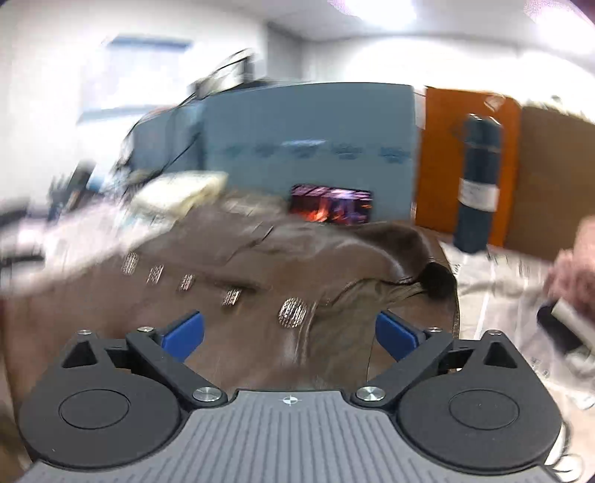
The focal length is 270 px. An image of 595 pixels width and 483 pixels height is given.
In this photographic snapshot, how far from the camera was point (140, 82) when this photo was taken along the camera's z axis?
1938 mm

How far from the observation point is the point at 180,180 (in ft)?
2.026

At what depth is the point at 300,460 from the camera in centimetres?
4.0

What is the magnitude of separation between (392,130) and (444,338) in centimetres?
44.8

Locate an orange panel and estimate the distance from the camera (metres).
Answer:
(439, 159), 0.445 metres

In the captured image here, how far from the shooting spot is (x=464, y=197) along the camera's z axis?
14.57 inches

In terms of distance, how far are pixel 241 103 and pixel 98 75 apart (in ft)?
7.181

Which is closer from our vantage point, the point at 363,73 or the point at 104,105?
the point at 104,105

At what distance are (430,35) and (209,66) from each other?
2.904 m

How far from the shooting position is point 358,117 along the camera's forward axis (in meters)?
0.450

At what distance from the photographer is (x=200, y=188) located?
0.548 m

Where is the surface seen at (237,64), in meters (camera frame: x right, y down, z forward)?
(-0.126, -0.457, 0.569)

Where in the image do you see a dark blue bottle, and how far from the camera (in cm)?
(478, 182), 34.2 cm

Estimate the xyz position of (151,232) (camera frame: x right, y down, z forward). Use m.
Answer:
(-0.260, -0.031, 0.482)

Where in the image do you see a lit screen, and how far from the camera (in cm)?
(330, 204), 51.2 cm

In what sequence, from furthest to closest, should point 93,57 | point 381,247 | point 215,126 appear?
point 93,57
point 215,126
point 381,247

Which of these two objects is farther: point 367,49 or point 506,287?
point 367,49

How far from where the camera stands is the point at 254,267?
0.313 metres

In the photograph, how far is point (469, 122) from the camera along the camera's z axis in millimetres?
326

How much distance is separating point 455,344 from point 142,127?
1.030m
